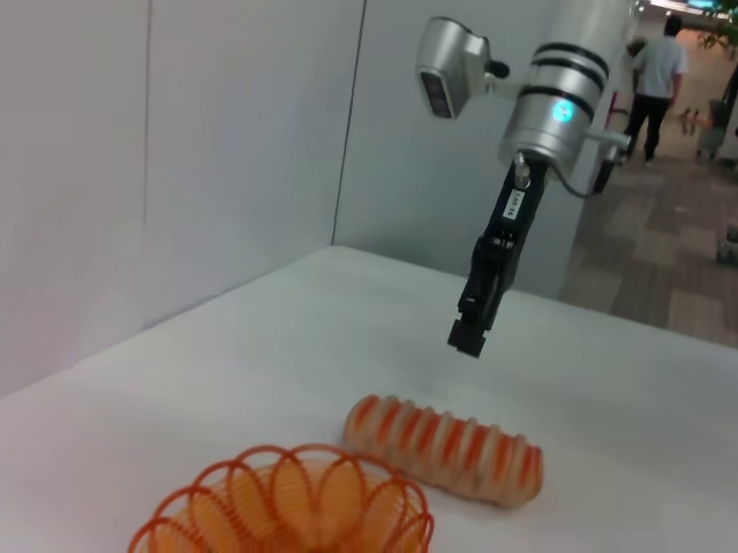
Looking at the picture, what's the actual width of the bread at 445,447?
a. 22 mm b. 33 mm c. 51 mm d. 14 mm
c

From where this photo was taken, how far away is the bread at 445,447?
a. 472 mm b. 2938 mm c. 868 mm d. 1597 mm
a

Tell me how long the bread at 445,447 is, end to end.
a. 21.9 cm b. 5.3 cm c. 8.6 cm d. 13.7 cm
d

